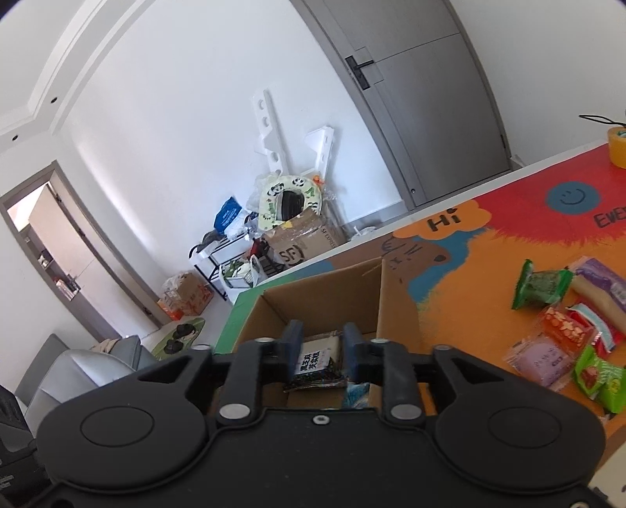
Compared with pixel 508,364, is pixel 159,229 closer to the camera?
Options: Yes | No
No

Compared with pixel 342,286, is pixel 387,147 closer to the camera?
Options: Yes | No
No

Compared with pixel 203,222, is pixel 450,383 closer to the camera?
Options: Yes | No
Yes

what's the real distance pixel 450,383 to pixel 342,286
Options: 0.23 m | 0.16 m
0.23 m

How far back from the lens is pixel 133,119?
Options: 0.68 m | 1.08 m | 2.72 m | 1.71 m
1.71 m

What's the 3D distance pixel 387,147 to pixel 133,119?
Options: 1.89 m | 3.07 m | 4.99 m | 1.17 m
1.89 m

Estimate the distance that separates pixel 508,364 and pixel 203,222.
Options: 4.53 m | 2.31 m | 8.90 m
2.31 m

